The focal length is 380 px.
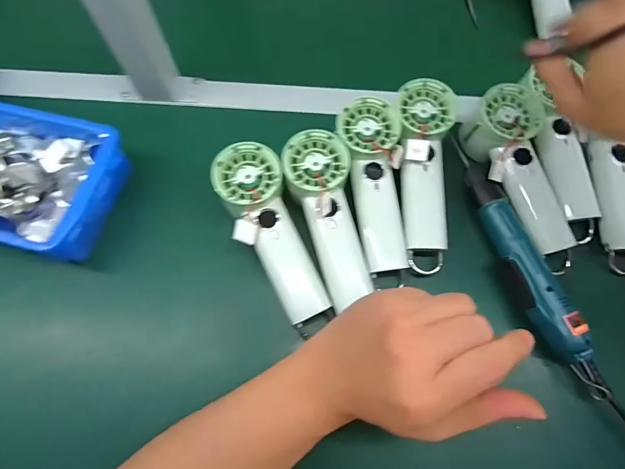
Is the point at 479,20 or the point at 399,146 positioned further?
the point at 479,20

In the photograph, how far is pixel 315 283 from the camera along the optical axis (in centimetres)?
35.3

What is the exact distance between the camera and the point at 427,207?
0.375 metres

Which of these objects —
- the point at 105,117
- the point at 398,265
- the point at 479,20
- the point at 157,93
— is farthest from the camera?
the point at 479,20

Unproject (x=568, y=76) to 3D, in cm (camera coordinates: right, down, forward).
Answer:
(18.7, -11.6, 27.6)

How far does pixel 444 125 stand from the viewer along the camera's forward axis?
385 millimetres

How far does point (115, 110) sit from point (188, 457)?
0.438m

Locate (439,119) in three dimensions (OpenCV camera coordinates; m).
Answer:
(0.132, -0.119, 0.391)

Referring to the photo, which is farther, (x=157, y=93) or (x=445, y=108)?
(x=157, y=93)

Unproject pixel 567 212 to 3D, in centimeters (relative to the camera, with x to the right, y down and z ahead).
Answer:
(25.6, -2.2, 37.9)

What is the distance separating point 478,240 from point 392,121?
15.4 centimetres

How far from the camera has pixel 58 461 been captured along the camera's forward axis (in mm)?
499

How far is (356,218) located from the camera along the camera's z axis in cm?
37.9

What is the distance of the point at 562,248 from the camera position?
372 mm

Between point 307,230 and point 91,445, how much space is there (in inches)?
17.74

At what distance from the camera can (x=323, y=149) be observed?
375 millimetres

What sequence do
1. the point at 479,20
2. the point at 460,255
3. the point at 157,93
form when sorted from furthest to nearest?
the point at 479,20 → the point at 157,93 → the point at 460,255

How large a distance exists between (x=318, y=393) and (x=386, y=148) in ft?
0.762

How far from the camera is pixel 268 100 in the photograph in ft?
1.590

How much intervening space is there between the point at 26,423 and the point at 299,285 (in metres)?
0.412

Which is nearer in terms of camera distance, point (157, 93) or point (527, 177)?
point (527, 177)

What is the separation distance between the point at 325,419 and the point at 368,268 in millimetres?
145

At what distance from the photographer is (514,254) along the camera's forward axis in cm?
36.2
